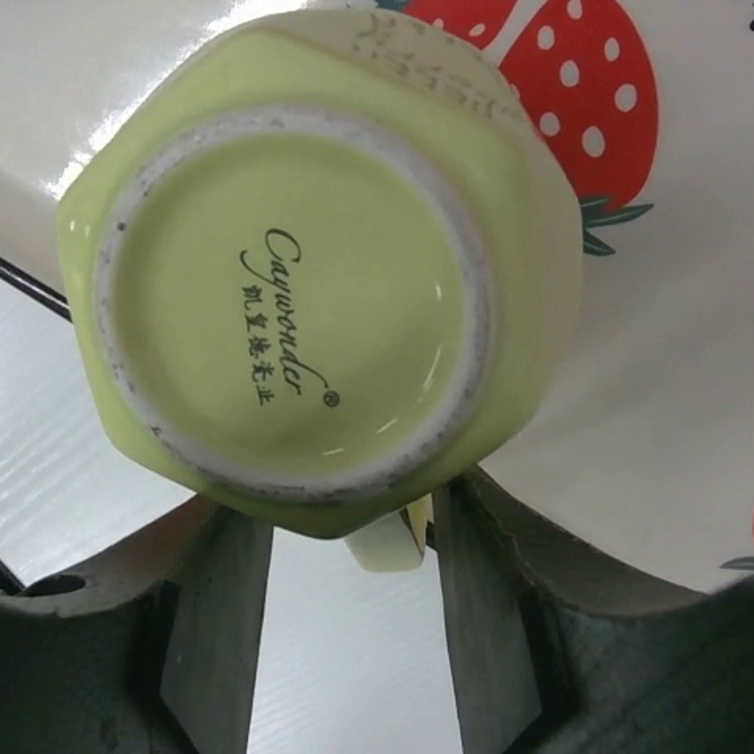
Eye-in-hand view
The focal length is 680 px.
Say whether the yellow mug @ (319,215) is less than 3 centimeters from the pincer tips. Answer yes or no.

No

